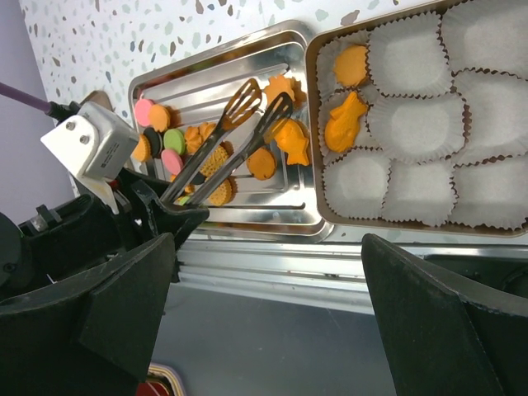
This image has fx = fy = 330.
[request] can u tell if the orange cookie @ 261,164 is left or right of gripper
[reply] The orange cookie @ 261,164? left.
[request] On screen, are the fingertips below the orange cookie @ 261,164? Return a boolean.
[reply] True.
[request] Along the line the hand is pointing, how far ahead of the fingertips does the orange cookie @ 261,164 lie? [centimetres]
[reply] About 22.9 centimetres.
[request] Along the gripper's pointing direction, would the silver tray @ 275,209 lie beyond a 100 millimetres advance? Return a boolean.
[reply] true
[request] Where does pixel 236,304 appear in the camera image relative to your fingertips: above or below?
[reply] In the camera image, pixel 236,304 is below the fingertips.
